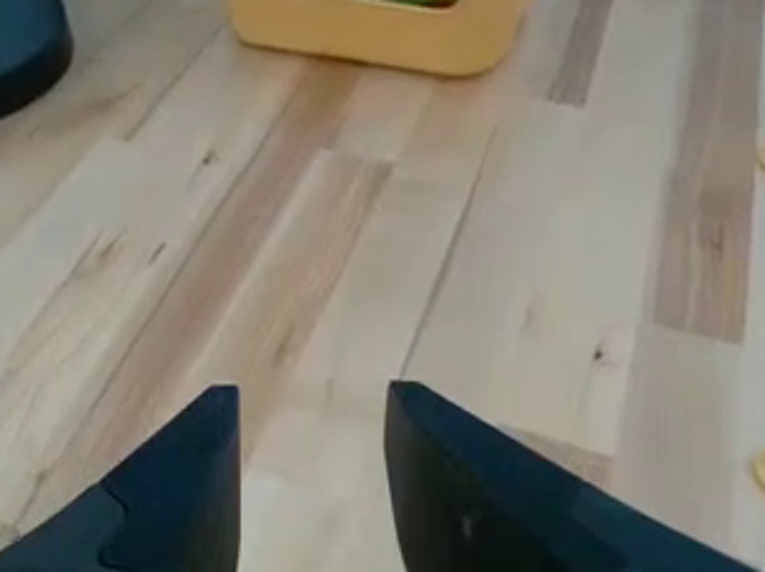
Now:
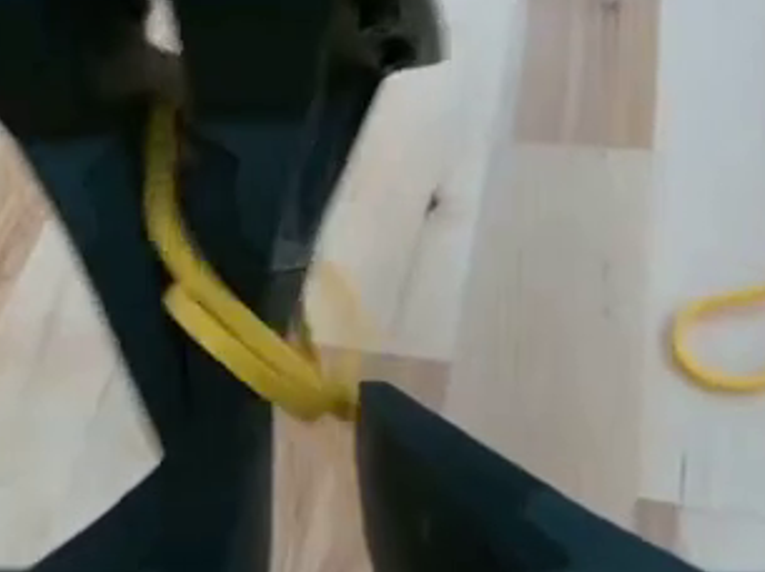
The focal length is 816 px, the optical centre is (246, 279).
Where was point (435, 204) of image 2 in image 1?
[599, 355]
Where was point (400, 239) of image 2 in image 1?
[576, 373]
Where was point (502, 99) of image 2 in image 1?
[644, 294]
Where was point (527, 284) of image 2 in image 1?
[662, 417]
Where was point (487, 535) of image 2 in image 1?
on the gripper
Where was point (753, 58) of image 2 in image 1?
out of view
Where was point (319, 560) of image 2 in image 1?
hidden
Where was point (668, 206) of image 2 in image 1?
[753, 384]
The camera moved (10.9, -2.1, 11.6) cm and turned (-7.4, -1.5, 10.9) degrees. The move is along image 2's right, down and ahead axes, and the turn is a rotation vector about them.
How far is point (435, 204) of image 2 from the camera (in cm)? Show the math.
Same point in image 1: (599, 355)
Lens distortion: small
Corrected for the turn = (599, 355) rotated by (7.4, 1.5, -10.9) degrees = (623, 179)
Shift in x = 623 − 435 = 188 px
Pixels from centre = 623 − 246 = 377 px
Depth = (focal length × move right − pixels from centre × move ahead) / shift = (816 × 10.9 − 377 × 11.6) / 188 = (8894.4 − 4373.2) / 188 = 4521.2 / 188 = 24.0 cm
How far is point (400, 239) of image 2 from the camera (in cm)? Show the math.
Same point in image 1: (576, 373)
Lens distortion: small
Corrected for the turn = (576, 373) rotated by (7.4, 1.5, -10.9) degrees = (602, 202)
Shift in x = 602 − 400 = 202 px
Pixels from centre = 602 − 246 = 356 px
Depth = (focal length × move right − pixels from centre × move ahead) / shift = (816 × 10.9 − 356 × 11.6) / 202 = (8894.4 − 4129.6) / 202 = 4764.8 / 202 = 23.6 cm
